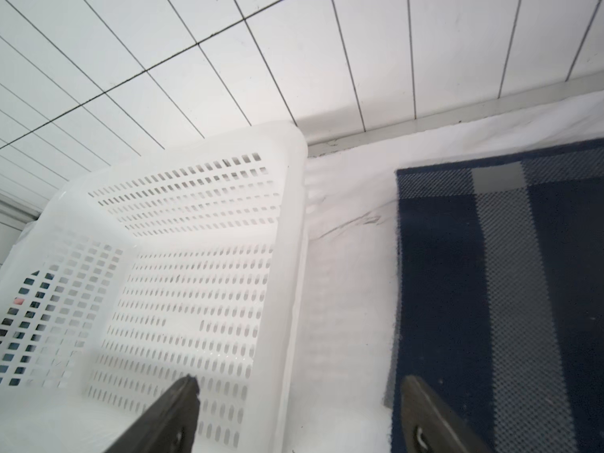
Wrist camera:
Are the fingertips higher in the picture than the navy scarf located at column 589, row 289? No
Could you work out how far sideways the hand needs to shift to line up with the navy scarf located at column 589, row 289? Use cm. 16.6 cm right
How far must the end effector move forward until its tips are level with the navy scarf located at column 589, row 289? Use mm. About 65 mm
